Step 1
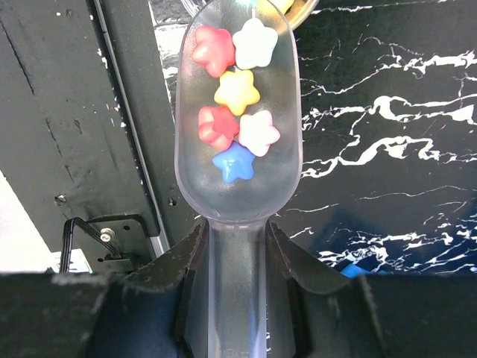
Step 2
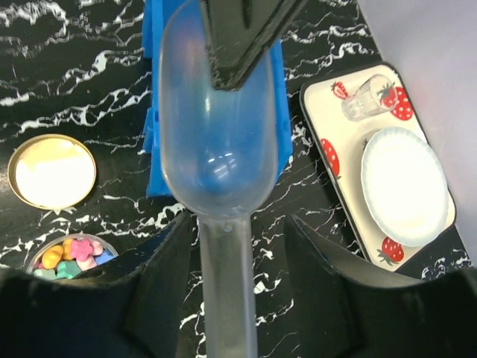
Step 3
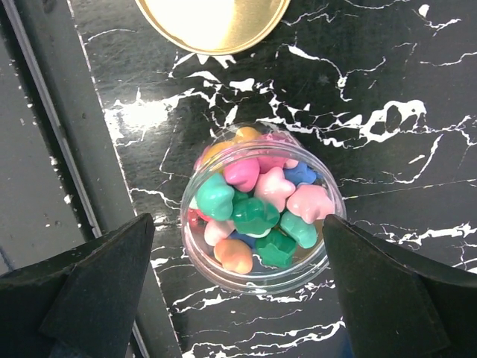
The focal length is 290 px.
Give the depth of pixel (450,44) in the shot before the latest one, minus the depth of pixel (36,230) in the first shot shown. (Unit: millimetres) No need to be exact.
206 mm

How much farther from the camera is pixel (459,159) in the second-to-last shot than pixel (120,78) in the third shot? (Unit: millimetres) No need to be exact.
380 mm

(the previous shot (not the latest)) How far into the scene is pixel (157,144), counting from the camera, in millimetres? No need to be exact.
275 mm

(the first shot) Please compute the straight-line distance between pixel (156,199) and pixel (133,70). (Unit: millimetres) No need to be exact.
128 mm

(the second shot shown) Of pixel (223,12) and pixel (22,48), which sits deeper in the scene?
pixel (22,48)

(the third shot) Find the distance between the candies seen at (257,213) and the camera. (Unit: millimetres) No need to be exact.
146 mm

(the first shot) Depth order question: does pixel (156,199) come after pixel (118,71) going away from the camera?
yes

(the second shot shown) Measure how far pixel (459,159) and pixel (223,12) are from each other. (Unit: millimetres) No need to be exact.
589 mm

